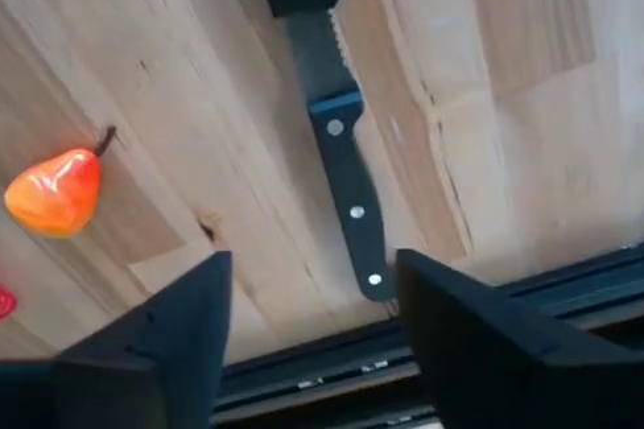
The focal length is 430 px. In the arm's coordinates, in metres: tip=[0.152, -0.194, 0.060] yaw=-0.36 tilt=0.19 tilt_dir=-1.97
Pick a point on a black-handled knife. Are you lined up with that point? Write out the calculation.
Black-handled knife: pixel (341, 172)
Where the gripper would land: (309, 143)
Offset right in the picture: about 0.012 m
Offset up in the picture: about -0.006 m
Picture right, in the arm's axes = (cos(yaw), sin(yaw)) = (cos(-0.36), sin(-0.36)) = (0.936, -0.352)
Picture up, in the arm's axes = (-sin(yaw), cos(yaw)) = (0.352, 0.936)
Move = offset right * picture right + offset up * picture up = 0.012 * (0.936, -0.352) + (-0.006) * (0.352, 0.936) = (0.009, -0.010) m
Target = tip + move = (0.152, -0.194) + (0.009, -0.010) = (0.161, -0.204) m
Length of the move = sqrt(0.009^2 + (-0.010)^2) = 0.013 m
Lined up (within 0.02 m)? 0.013 < 0.02, so yes
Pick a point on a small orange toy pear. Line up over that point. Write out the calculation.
Small orange toy pear: pixel (54, 192)
Where the gripper would land: (309, 143)
Offset right in the picture: about -0.095 m
Offset up in the picture: about -0.010 m
Picture right, in the arm's axes = (cos(yaw), sin(yaw)) = (cos(-0.36), sin(-0.36)) = (0.936, -0.352)
Picture up, in the arm's axes = (-sin(yaw), cos(yaw)) = (0.352, 0.936)
Move = offset right * picture right + offset up * picture up = -0.095 * (0.936, -0.352) + (-0.010) * (0.352, 0.936) = (-0.092, 0.024) m
Target = tip + move = (0.152, -0.194) + (-0.092, 0.024) = (0.060, -0.170) m
Length of the move = sqrt((-0.092)^2 + 0.024^2) = 0.095 m
Lined up already (within 0.02 m)? 0.095 >= 0.02, so no
